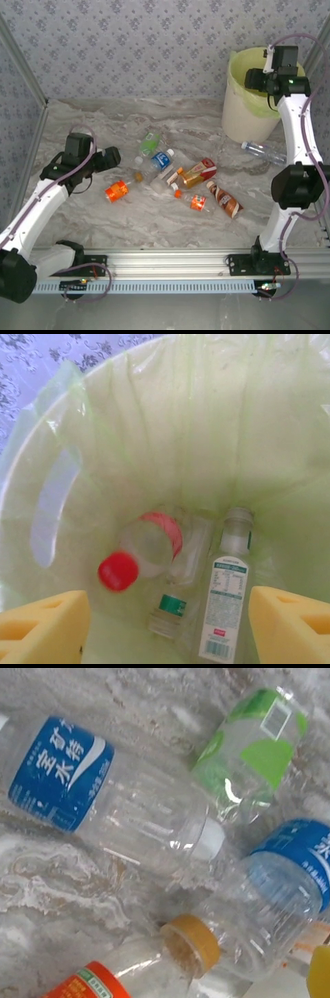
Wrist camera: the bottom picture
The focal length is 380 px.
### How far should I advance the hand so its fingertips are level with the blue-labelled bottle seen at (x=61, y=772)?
Something like 139 mm.

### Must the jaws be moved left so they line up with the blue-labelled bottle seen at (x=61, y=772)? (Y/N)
Y

